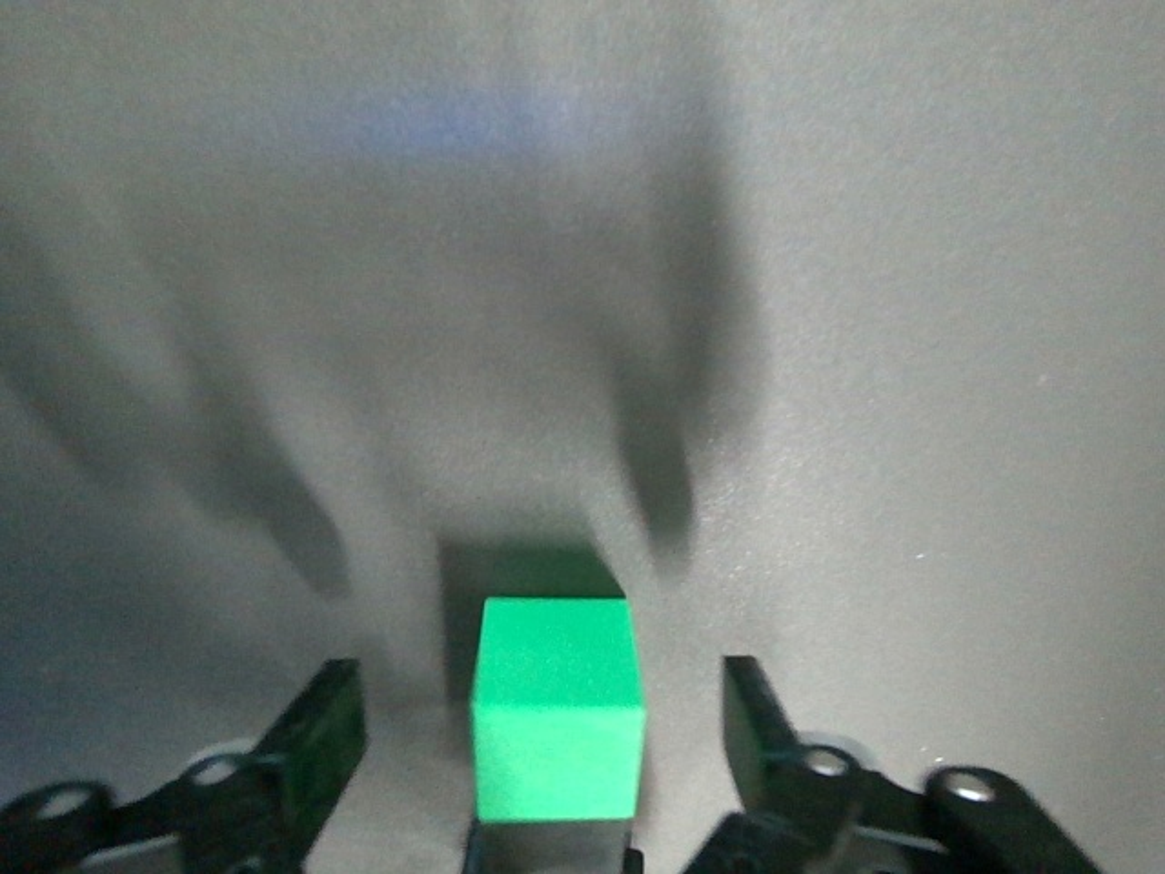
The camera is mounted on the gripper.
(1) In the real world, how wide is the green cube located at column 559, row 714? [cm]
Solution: around 3.2 centimetres
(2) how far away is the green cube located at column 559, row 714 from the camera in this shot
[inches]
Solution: around 5.1 inches
